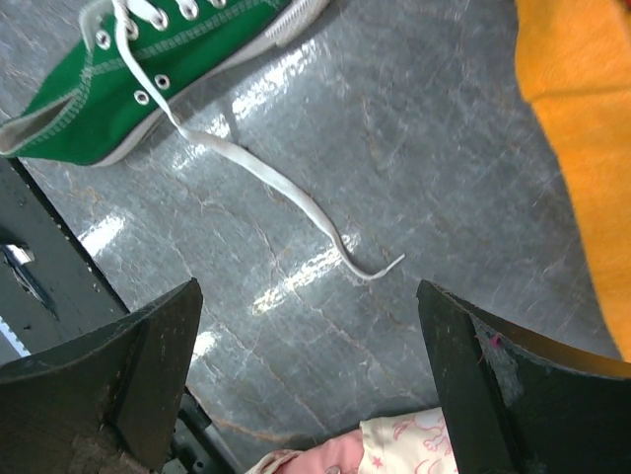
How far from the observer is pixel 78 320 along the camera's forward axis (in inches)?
13.37

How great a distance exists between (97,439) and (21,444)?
0.067ft

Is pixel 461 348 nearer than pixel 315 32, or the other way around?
pixel 461 348

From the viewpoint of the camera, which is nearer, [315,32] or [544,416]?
[544,416]

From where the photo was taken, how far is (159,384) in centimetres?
11.0

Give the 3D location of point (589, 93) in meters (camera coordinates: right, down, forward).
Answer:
(0.125, -0.066, 0.173)

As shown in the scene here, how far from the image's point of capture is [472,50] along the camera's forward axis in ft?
0.761

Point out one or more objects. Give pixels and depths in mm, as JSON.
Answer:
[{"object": "shoe", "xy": [118, 89], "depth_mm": 230}]

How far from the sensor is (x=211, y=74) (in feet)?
0.832

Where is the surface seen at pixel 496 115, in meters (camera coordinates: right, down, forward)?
(0.113, -0.076, 0.237)

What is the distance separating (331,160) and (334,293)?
0.317 feet

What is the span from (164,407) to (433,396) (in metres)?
0.231

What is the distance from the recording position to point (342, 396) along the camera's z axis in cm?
30.4

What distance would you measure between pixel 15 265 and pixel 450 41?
1.283 ft

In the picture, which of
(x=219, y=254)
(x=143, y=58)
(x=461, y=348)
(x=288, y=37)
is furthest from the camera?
(x=219, y=254)

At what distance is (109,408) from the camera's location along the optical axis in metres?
0.084

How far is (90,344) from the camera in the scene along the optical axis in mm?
89

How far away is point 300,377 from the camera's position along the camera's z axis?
309 millimetres
